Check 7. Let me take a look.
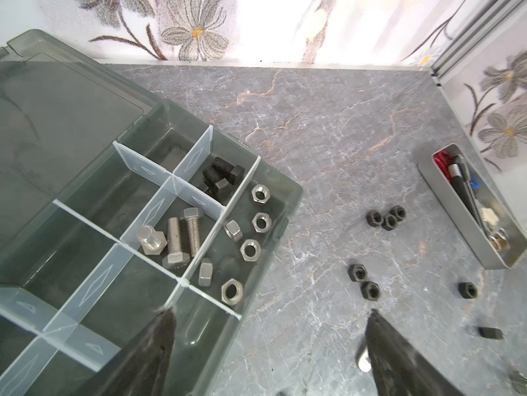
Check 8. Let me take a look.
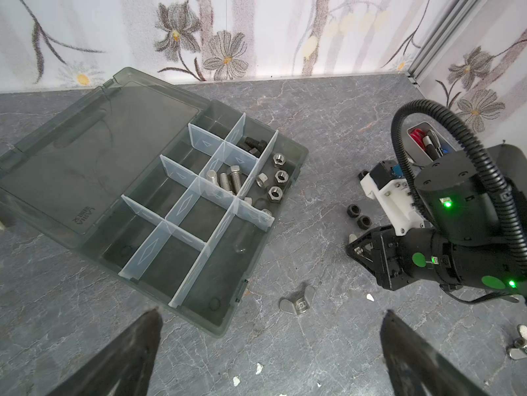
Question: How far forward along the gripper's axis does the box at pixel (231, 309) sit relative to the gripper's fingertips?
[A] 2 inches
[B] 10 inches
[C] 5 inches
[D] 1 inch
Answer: [C] 5 inches

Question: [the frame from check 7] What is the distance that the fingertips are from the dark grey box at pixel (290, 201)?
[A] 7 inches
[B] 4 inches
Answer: [A] 7 inches

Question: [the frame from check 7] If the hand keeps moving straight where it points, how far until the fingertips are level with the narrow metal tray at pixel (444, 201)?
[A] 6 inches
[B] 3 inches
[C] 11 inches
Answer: [C] 11 inches

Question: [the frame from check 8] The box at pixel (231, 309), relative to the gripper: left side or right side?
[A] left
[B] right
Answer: [A] left

